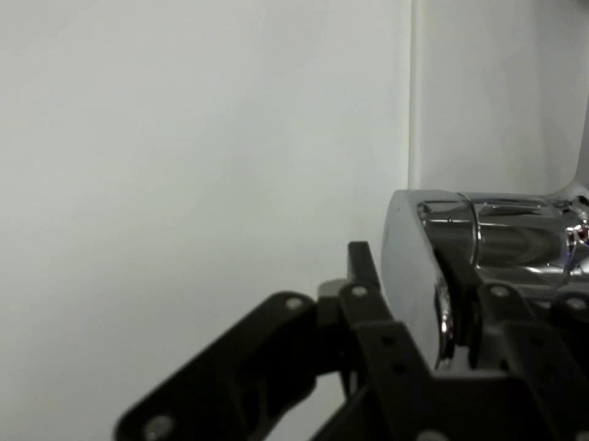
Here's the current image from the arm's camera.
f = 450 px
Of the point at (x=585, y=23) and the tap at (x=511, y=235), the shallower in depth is the tap at (x=511, y=235).
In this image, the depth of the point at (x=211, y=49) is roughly 30.3 centimetres.
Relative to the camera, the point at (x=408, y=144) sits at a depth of 30.6 centimetres.
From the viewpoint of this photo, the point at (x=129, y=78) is 29.5 centimetres away.
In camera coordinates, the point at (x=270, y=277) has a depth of 28.3 centimetres.
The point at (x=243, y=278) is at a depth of 28.2 centimetres.
